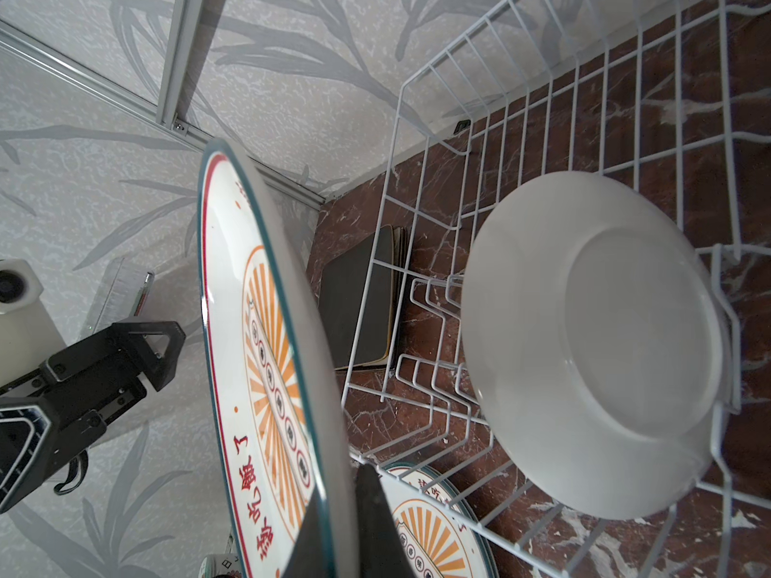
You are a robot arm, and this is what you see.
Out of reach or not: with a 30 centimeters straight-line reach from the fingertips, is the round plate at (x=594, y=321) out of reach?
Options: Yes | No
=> No
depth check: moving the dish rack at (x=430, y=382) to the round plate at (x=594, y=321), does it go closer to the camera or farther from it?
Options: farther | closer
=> closer
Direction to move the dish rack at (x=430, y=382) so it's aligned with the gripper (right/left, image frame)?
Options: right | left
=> left
